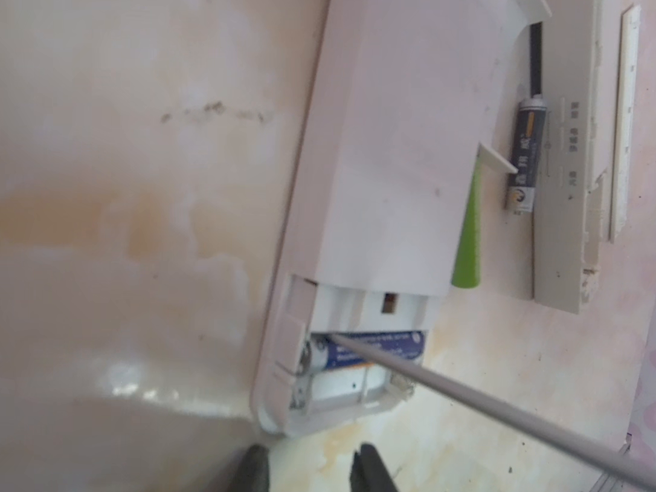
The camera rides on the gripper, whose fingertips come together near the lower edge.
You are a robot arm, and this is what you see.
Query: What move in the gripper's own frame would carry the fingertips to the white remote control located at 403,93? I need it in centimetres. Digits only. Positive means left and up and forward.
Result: [-2.2, +7.4, +3.1]
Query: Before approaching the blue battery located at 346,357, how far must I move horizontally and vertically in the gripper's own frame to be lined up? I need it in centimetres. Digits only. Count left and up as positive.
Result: [-1.0, +2.1]
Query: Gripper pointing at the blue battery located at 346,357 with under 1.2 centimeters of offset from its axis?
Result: nope
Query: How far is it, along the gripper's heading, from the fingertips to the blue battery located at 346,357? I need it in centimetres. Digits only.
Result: 1.2
